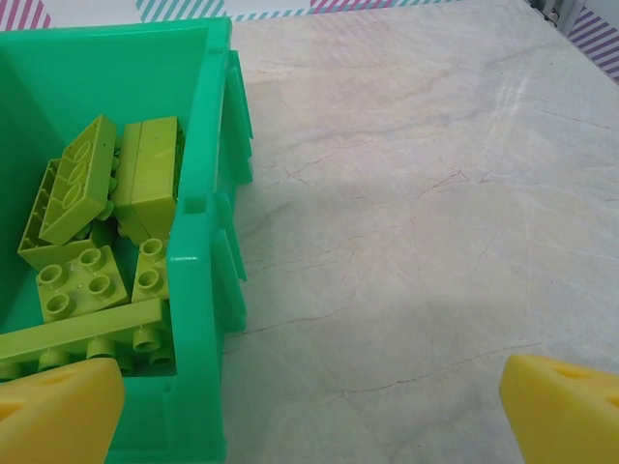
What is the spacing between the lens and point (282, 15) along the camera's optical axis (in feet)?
1.30

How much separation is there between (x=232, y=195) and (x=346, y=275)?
0.247 feet

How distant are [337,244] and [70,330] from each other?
0.12m

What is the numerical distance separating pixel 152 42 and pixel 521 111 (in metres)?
0.23

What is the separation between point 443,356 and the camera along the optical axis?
0.15 metres

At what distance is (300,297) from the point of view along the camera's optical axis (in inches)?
6.89

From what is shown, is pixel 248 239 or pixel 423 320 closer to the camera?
pixel 423 320

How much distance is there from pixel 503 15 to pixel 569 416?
0.38m

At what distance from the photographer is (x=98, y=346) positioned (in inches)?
5.20

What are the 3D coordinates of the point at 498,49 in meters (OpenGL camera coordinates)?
(0.157, 0.149, -0.306)

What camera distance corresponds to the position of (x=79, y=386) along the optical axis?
77 millimetres

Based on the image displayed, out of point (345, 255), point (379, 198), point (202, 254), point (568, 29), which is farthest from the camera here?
point (568, 29)

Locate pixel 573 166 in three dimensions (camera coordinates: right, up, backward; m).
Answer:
(0.156, 0.039, -0.219)

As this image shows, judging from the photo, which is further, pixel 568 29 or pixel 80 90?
pixel 568 29

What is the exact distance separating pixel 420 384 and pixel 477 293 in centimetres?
5.2

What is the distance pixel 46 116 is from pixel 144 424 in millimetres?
173

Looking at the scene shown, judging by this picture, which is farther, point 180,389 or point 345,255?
point 345,255

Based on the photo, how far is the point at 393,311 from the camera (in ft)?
0.55

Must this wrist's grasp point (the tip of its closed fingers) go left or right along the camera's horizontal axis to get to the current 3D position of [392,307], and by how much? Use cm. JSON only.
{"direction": "right", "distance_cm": 3.7}

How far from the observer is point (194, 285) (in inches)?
3.86

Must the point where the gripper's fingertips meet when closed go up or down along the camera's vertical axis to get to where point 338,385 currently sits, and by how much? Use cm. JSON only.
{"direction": "down", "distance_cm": 2.5}

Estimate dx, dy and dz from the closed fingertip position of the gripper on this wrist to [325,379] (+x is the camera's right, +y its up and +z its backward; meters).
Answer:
(0.007, -0.023, -0.059)

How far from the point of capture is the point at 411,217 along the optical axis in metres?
0.20

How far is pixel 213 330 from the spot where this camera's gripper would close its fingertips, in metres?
0.03

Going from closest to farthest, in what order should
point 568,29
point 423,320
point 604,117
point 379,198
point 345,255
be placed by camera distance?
point 423,320 → point 345,255 → point 379,198 → point 604,117 → point 568,29

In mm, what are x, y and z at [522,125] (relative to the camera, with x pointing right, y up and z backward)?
(142, 70, -245)

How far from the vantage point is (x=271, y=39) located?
335 mm
